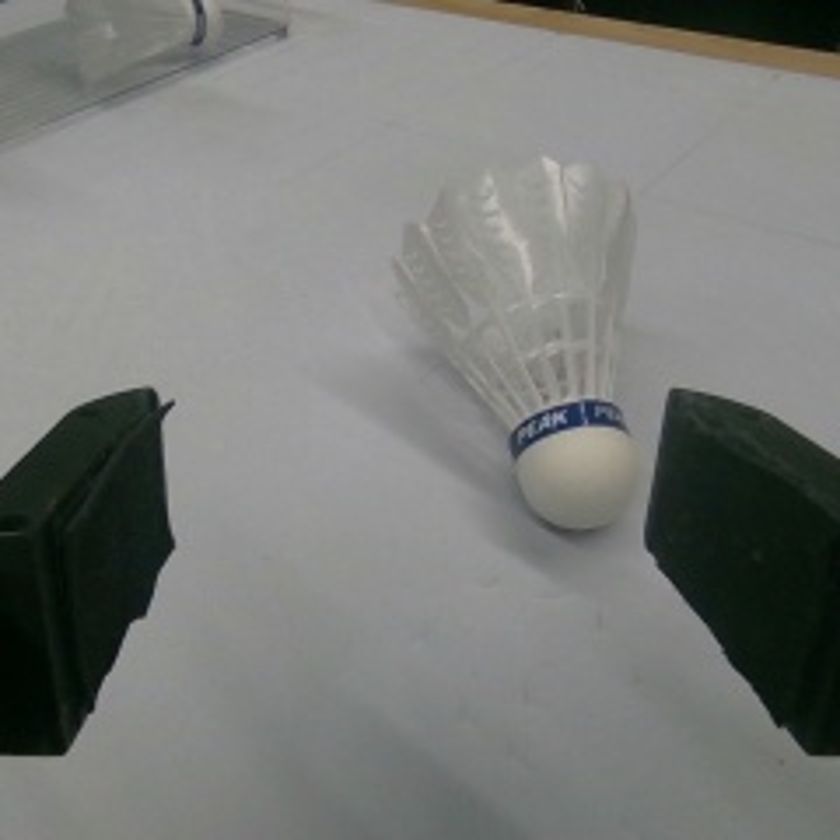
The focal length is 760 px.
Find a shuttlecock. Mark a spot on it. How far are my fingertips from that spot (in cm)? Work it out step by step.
Where the fingertips would meet: at (408, 478), depth ≈ 11.2 cm
Shuttlecock: at (516, 253), depth ≈ 17.6 cm
Forward = object depth − fingertip depth = 17.6 − 11.2 = 6.4 cm
Right of the fingertips ≈ 3.0 cm
Down from the fingertips ≈ -4.7 cm
Total distance = √(forward² + right² + down²) = √(6.4² + 3.0² + (-4.7)²) = 8.5 cm
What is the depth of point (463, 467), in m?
0.185
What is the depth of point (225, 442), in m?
0.198
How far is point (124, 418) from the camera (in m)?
0.090
